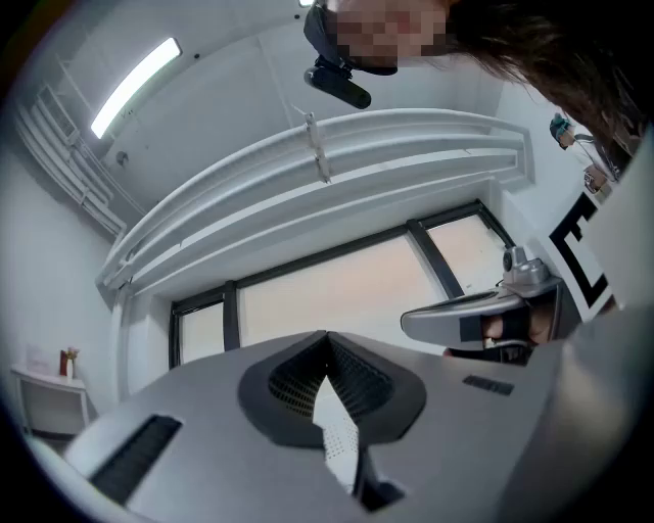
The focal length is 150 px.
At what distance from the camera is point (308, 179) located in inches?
34.59

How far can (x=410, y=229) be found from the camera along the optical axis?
1189 millimetres

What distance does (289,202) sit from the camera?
1.01 metres

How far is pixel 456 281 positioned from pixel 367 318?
0.70 metres

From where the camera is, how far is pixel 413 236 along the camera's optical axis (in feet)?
3.84

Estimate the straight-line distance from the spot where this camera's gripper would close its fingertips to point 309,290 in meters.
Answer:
1.07

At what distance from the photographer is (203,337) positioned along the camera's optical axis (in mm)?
1102

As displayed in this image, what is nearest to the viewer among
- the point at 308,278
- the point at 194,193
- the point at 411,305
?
the point at 194,193

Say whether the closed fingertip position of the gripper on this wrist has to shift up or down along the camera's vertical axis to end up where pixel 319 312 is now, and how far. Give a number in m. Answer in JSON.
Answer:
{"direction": "down", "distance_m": 0.328}

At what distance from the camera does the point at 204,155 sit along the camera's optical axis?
127.8cm

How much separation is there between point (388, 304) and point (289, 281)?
0.77m

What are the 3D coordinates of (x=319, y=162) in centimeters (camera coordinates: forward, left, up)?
(80.9, 5.0, 55.9)

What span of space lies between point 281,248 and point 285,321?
540 millimetres

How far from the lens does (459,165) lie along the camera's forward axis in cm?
107.4

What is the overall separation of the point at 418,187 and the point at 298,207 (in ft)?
3.05

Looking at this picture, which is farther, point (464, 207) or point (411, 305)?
point (464, 207)

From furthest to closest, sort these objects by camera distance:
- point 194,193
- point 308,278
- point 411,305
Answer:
point 308,278 → point 411,305 → point 194,193

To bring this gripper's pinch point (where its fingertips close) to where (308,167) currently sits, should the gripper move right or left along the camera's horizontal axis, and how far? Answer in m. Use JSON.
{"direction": "left", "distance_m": 0.124}

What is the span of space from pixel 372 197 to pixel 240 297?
1.35m

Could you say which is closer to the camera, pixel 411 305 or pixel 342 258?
pixel 411 305

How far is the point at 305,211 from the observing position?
3.588ft

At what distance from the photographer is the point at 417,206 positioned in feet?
3.56

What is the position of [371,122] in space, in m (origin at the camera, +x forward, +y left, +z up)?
(0.674, -0.241, 0.763)

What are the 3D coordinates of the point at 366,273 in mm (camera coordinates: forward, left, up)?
(1137, -288, -106)

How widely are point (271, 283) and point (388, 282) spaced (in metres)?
0.93

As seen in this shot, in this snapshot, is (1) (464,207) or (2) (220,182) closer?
(2) (220,182)

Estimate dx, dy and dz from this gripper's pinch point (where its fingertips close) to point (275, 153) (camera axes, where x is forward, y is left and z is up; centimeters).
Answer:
(58.3, 28.3, 60.6)
